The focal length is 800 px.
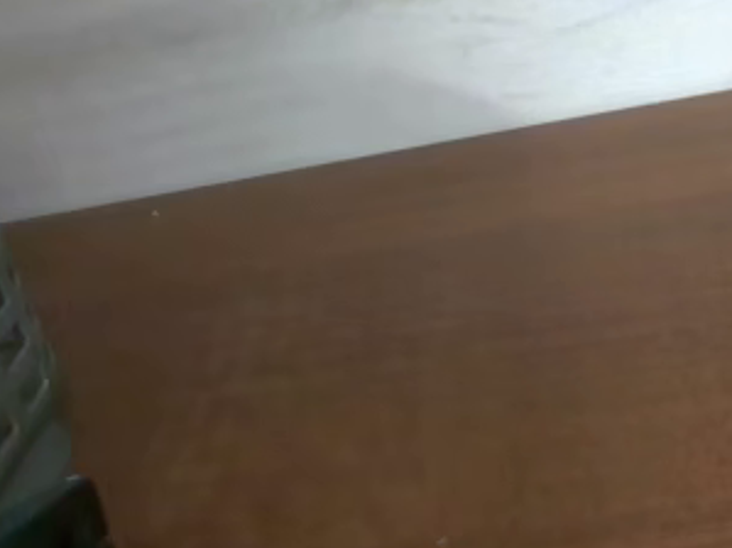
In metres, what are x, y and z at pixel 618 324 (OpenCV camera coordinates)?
(0.125, 0.025, 0.383)

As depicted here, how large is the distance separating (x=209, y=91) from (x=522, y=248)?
12.44 inches

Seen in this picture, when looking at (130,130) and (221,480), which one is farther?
(130,130)

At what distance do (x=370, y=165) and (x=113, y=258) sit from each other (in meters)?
0.20

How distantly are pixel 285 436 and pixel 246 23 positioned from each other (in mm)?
356

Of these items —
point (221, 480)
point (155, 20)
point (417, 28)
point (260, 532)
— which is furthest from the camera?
point (155, 20)

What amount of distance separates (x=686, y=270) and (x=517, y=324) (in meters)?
0.10

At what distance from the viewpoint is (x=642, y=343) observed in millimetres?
366

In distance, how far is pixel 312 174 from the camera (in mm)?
661

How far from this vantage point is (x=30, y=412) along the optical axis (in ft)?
1.31

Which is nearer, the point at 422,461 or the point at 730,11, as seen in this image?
the point at 422,461

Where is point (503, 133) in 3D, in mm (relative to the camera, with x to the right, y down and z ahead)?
(109, -111, 618)

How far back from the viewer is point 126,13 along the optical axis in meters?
0.64

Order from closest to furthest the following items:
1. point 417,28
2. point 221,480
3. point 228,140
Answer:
point 221,480 < point 417,28 < point 228,140

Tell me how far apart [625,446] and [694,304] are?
0.323 ft

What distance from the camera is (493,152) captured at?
592 millimetres

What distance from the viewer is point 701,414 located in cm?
31.8

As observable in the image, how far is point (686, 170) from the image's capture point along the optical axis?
19.13 inches

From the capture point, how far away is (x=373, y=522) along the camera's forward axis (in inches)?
13.05

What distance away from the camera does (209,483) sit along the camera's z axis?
384mm

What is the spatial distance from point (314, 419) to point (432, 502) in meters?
0.09

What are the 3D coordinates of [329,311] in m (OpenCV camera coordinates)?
(-0.019, 0.022, 0.475)

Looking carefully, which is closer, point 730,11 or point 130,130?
point 730,11
